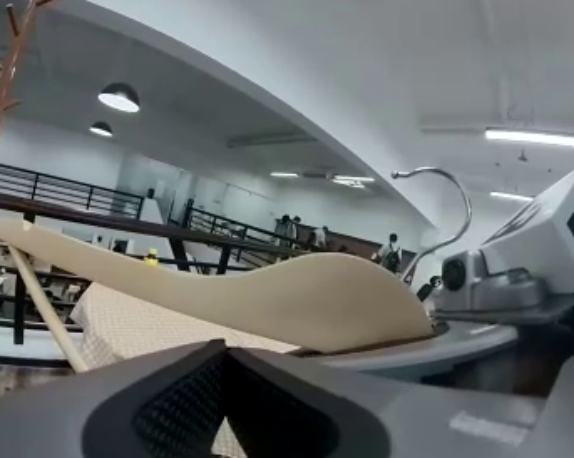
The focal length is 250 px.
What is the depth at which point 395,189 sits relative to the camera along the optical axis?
12.947 ft

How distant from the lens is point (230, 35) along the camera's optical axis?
1.54 m

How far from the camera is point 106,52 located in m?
3.25

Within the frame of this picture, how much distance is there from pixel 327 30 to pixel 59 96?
633.9 cm

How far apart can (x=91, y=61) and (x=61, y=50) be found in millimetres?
659

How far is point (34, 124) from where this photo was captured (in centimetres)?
396.4

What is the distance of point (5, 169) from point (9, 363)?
20.849ft

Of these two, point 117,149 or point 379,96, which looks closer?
point 379,96

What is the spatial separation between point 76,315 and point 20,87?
7.13 metres

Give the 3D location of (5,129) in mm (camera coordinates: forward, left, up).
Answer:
(3456, 6598, 2483)

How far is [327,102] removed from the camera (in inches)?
95.24

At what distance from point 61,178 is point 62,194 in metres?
0.46

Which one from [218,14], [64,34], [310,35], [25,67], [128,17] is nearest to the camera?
[128,17]

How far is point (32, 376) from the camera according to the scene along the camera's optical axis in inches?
33.75

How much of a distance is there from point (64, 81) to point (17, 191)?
10.214 feet

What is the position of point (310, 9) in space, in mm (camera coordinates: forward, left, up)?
(2057, -343, 2149)

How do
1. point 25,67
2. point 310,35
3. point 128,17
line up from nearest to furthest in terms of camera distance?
point 128,17 → point 310,35 → point 25,67

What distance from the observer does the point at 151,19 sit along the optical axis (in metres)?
1.11

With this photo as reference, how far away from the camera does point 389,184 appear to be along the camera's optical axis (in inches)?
147.98

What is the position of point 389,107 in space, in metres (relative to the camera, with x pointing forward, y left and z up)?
(3.517, -1.553, 1.744)

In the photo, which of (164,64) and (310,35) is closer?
(310,35)

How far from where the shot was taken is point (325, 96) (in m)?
2.39

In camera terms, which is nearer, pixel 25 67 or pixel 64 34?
pixel 64 34
